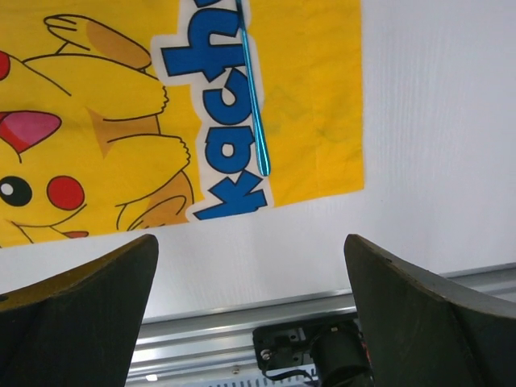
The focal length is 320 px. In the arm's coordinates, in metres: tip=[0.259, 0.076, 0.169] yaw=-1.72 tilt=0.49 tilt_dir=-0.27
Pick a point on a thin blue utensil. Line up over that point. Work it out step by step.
Thin blue utensil: at (260, 137)
Going straight down, the gripper lands at: (241, 154)
Offset right in the image ~ 0.017 m
Offset up in the image ~ 0.017 m
Image right, in the arm's axes = (cos(yaw), sin(yaw)) = (cos(-1.72), sin(-1.72)) = (-0.149, -0.989)
Image up, in the arm's axes = (-sin(yaw), cos(yaw)) = (0.989, -0.149)
Move = offset right * image right + offset up * image up = 0.017 * (-0.149, -0.989) + 0.017 * (0.989, -0.149) = (0.014, -0.019) m
New position = tip + move = (0.259, 0.076) + (0.014, -0.019) = (0.273, 0.057) m
Distance to move = sqrt(0.014**2 + (-0.019)**2) = 0.024 m
Lined up already (within 0.02 m)? 0.024 >= 0.02, so no
